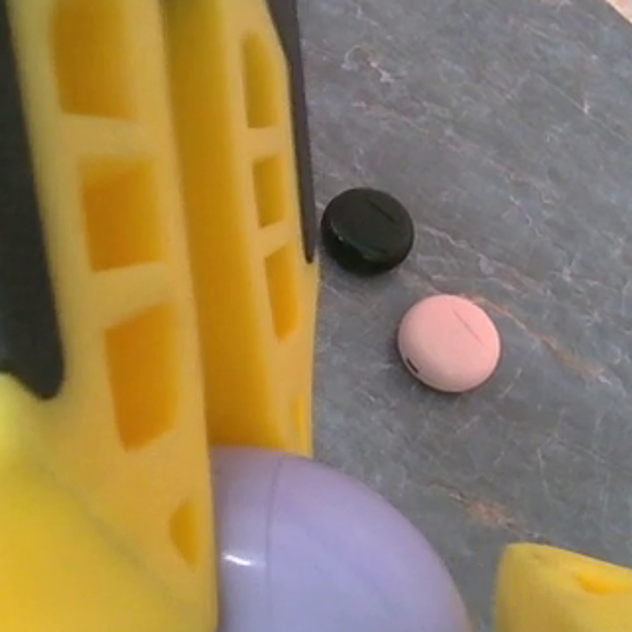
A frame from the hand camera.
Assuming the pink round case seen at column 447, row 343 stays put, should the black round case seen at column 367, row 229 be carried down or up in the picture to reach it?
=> down
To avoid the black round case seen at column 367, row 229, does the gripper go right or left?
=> left
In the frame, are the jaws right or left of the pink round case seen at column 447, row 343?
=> left
